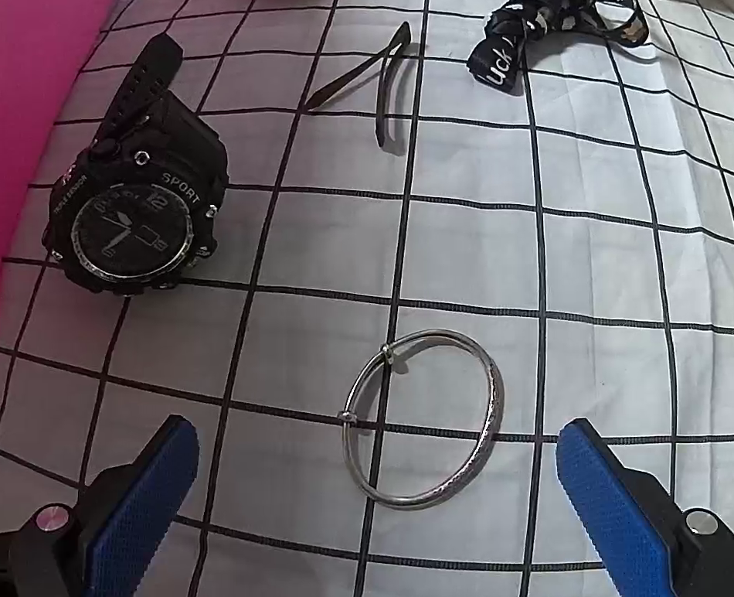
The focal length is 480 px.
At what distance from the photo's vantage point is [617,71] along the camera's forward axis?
0.185m

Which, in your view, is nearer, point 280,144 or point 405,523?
point 405,523

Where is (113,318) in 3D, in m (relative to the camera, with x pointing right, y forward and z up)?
(-0.090, 0.151, -0.007)

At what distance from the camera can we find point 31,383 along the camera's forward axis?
14.2cm

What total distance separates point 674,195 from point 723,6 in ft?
0.732

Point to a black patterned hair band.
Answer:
[564,21]

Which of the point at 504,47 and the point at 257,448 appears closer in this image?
the point at 257,448

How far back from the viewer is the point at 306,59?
0.195 metres

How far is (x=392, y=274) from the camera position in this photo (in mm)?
152

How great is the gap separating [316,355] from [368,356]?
0.016m

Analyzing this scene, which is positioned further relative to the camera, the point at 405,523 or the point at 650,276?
the point at 650,276

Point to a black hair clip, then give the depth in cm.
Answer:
(385, 93), 18.0 cm

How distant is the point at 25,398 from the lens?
140 mm

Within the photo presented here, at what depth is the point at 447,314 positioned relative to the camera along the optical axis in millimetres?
146

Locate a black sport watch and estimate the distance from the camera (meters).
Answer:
(139,206), 0.125 meters

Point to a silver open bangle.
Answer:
[421, 417]

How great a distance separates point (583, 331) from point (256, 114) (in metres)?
0.150

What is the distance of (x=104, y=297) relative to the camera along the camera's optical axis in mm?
155

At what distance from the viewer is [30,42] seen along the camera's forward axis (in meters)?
0.153

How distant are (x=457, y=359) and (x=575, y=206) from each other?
7.3 centimetres

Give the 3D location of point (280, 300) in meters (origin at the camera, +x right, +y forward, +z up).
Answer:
(-0.028, 0.151, -0.001)
